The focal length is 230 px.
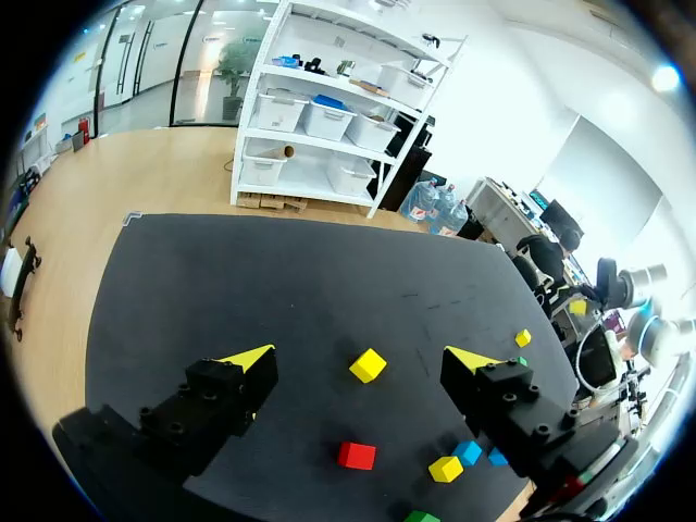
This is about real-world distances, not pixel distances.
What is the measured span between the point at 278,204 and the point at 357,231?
121.5cm

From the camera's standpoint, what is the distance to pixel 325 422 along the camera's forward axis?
21.7cm

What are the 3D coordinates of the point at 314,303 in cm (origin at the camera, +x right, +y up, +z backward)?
(-6.3, -5.5, -32.4)

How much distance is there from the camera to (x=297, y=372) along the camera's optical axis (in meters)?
0.247

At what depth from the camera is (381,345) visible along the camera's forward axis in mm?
320

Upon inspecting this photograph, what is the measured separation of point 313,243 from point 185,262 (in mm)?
225

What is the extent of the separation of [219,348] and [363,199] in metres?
1.671

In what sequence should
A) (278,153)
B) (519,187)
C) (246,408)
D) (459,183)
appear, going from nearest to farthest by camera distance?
1. (246,408)
2. (278,153)
3. (459,183)
4. (519,187)

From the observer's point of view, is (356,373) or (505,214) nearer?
(356,373)

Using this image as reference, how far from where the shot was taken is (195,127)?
77.00 inches

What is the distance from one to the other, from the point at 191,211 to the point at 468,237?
245.4 centimetres

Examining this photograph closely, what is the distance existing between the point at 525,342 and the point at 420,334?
33.5cm

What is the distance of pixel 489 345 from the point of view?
1.352 ft

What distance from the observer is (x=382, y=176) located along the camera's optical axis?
5.733ft

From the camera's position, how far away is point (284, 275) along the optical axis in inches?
13.11

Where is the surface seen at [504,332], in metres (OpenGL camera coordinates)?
(0.358, -0.163, -0.464)

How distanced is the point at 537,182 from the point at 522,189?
30.0 cm

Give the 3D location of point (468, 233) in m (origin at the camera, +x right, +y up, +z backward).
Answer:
(1.125, 0.334, -2.147)

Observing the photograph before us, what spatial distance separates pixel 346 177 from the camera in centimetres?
156.6

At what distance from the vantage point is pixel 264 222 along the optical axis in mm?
388

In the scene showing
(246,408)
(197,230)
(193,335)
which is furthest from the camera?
(197,230)

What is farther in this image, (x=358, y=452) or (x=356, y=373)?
(x=356, y=373)
